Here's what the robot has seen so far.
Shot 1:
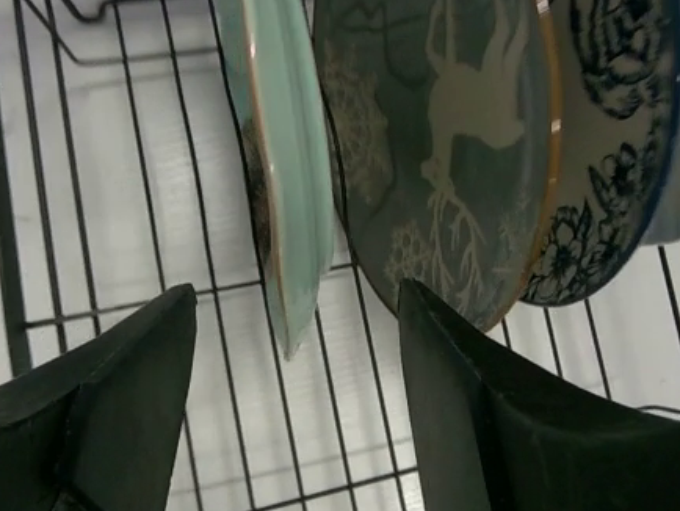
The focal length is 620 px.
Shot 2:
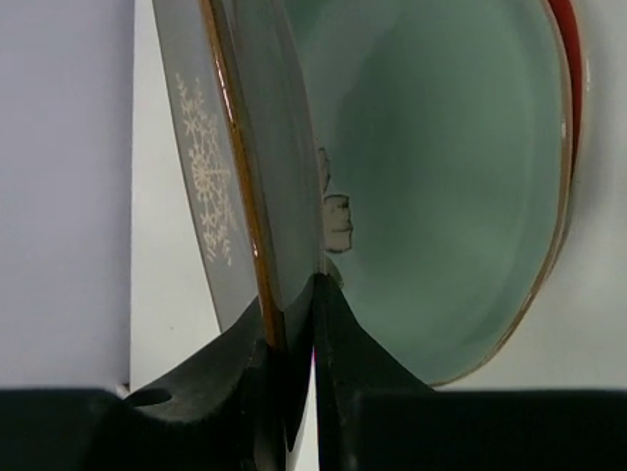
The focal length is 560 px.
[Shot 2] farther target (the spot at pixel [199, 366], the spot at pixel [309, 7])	The spot at pixel [309, 7]
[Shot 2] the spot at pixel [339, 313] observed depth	4.4 inches
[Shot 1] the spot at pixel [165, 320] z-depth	4.7 inches
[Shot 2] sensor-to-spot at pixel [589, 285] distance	7.5 inches
